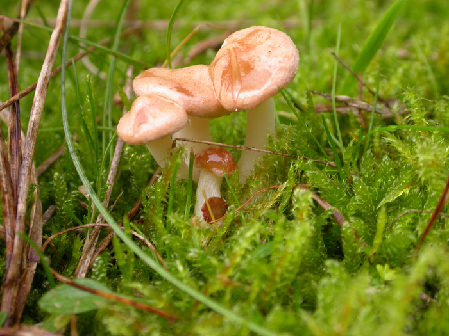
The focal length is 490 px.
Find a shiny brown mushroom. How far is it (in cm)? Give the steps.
Location: (211, 173)
Edges: (197, 217), (220, 147)
Apparent size = √((220 - 197)² + (217 - 147)²) = 74 px
Actual size ≈ 1.8 cm
Distance from the camera = focal length · actual size / apparent size = 490 · 1.8 / 74 = 11.9 cm
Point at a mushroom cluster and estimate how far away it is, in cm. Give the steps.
Location: (212, 99)
Edges: (129, 143), (296, 48)
Apparent size = √((296 - 129)² + (143 - 48)²) = 192 px
Actual size ≈ 4.4 cm
Distance from the camera = focal length · actual size / apparent size = 490 · 4.4 / 192 = 11.2 cm
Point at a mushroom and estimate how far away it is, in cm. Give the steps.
Location: (254, 81)
Edges: (242, 181), (258, 26)
Apparent size = √((258 - 242)² + (181 - 26)²) = 156 px
Actual size ≈ 3.5 cm
Distance from the camera = focal length · actual size / apparent size = 490 · 3.5 / 156 = 11.0 cm
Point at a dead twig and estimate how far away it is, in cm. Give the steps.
Location: (253, 149)
Edges: (173, 139), (336, 164)
Apparent size = √((336 - 173)² + (164 - 139)²) = 165 px
Actual size ≈ 4.2 cm
Distance from the camera = focal length · actual size / apparent size = 490 · 4.2 / 165 = 12.5 cm
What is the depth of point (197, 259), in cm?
10.2
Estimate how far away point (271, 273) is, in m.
0.096
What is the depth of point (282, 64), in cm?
10.9
